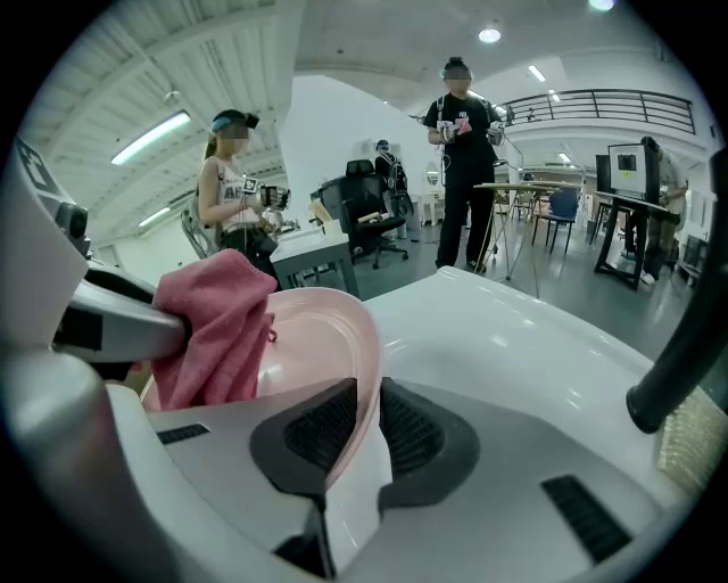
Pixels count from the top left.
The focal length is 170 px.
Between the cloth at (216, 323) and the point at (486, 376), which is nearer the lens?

The cloth at (216, 323).

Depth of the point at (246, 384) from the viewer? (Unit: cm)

Depth: 11.2 centimetres.

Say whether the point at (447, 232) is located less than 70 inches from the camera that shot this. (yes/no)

Yes

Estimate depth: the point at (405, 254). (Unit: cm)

Its depth is about 188.1 centimetres.

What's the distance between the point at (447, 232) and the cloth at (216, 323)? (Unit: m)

Looks like 1.447 metres.

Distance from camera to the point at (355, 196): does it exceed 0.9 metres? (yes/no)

Yes

